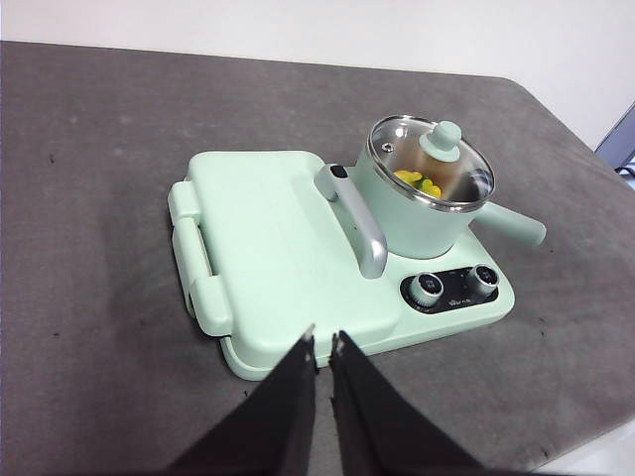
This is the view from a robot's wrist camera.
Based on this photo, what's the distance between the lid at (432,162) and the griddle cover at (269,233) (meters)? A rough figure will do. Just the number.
0.20
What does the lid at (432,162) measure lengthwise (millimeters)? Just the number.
152
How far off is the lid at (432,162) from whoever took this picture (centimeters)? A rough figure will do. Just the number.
50
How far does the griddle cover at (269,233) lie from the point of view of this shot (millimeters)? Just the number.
444
